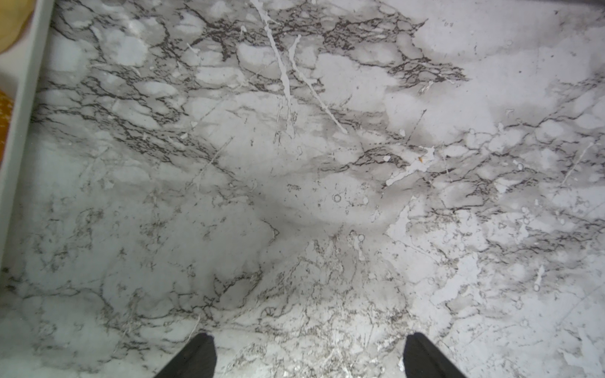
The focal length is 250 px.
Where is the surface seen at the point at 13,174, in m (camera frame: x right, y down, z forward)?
(-0.159, -0.007, 0.139)

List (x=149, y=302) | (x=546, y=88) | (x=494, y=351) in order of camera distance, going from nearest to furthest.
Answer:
1. (x=149, y=302)
2. (x=494, y=351)
3. (x=546, y=88)

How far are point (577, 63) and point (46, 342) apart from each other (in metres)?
0.425

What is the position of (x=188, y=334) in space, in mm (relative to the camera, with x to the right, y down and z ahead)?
(-67, 81, 144)

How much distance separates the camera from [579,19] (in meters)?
0.225

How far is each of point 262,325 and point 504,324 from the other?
0.167 m

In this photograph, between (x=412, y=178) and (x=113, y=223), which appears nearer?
(x=113, y=223)

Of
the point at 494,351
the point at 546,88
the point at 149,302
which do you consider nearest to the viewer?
the point at 149,302

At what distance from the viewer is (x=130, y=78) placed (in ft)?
0.546

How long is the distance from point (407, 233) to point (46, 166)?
0.756ft

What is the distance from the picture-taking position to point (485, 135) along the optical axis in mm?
194

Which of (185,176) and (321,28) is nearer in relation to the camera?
(185,176)

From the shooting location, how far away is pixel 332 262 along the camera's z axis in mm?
162

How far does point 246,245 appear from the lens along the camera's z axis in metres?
0.157

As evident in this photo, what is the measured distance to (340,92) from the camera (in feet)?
0.604

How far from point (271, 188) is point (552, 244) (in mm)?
214

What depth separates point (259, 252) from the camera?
157 millimetres

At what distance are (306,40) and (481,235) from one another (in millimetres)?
184

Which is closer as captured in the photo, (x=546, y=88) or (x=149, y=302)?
(x=149, y=302)

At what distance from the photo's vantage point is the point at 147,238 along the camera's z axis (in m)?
0.150

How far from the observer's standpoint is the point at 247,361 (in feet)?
0.476

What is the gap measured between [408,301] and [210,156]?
0.159 meters

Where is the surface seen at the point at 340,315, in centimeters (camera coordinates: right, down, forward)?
(2.5, 7.7, 15.7)
